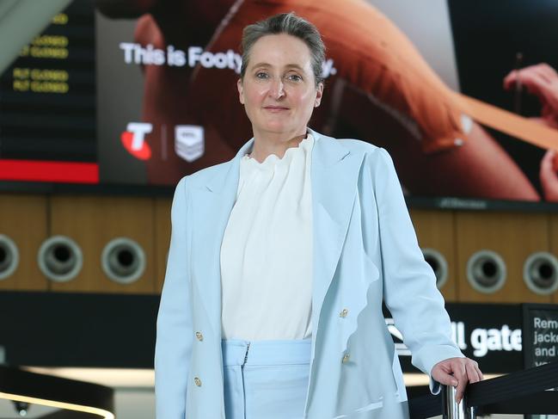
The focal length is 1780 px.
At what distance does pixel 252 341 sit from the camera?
8.50ft

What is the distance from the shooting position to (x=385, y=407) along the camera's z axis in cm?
254

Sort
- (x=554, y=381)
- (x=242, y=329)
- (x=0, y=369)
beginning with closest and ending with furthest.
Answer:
(x=554, y=381) < (x=242, y=329) < (x=0, y=369)

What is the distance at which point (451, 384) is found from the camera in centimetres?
232

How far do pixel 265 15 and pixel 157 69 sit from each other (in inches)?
21.4

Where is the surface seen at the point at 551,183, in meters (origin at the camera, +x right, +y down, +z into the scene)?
(1.20, -0.11, 7.84)

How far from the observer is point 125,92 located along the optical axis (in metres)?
7.22

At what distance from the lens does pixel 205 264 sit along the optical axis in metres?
2.72

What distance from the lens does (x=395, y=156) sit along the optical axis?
7592 millimetres

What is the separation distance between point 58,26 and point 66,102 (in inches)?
12.7

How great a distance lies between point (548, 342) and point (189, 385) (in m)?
1.82

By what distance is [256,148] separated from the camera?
289 centimetres

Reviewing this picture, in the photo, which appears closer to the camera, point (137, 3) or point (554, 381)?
point (554, 381)

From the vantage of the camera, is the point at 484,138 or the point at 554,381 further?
the point at 484,138

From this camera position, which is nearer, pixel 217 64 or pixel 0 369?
pixel 0 369

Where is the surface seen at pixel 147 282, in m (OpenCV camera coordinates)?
(-0.56, 0.31, 7.55)

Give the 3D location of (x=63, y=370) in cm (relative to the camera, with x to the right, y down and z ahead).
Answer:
(-81, 61, 670)

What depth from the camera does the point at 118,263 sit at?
7495 millimetres

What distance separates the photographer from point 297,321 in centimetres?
257

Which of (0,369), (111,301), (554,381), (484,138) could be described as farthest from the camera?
(484,138)

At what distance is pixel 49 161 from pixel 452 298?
77.8 inches

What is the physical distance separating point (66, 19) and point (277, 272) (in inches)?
188

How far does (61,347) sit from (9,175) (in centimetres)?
89
